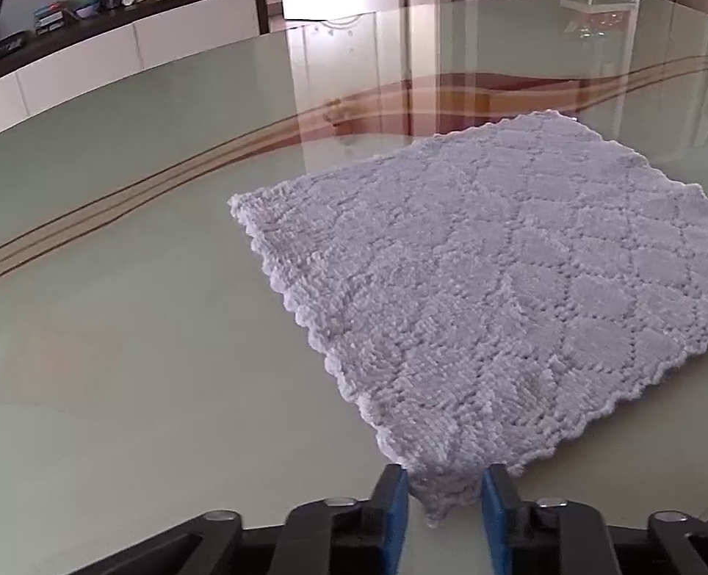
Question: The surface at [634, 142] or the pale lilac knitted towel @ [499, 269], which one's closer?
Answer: I'd say the pale lilac knitted towel @ [499, 269].

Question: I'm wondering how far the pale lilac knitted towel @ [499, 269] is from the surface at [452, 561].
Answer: The distance is about 13.4 centimetres.

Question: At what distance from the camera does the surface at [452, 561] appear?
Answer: About 14.6 centimetres.

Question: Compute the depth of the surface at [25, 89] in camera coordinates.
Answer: Maybe 130.5 centimetres.

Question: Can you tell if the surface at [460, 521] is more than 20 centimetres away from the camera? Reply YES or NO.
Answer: NO

